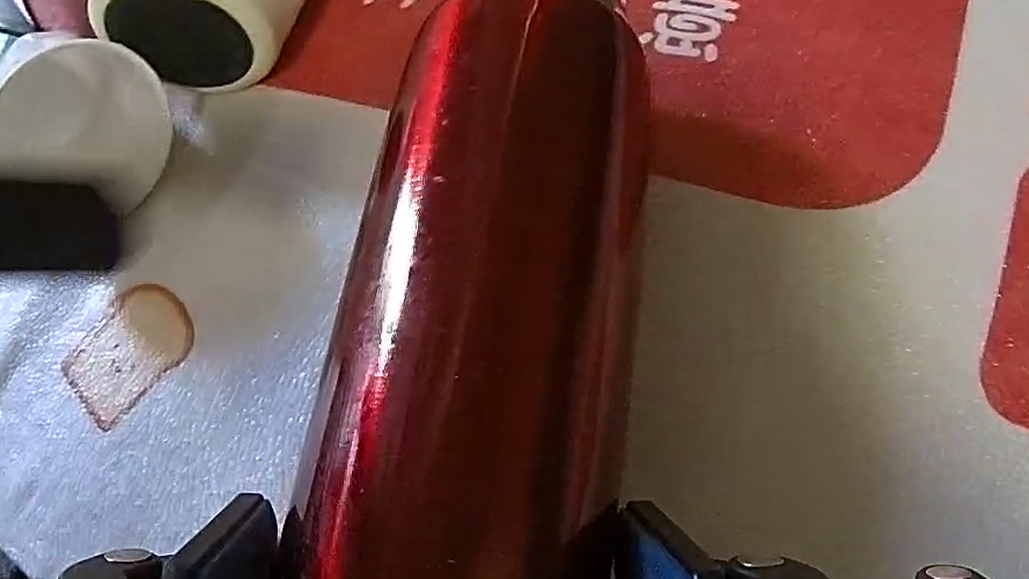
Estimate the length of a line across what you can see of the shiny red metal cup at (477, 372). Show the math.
True size ≈ 4.7 cm
Edge pixels: (328, 354), (627, 391)
Size in pixels = sqrt((627 - 328)^2 + (391 - 354)^2) = 301 px
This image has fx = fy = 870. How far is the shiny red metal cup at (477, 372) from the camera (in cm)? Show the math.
Distance from the camera = focal length * true size / size in pixels = 870 * 4.7 / 301 = 13.6 cm
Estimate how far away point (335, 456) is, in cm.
12.1
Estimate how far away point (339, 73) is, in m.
0.276
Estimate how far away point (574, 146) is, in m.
0.141
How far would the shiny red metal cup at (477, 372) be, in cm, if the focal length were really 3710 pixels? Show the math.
Distance from the camera = focal length * true size / size in pixels = 3710 * 4.7 / 301 = 57.9 cm
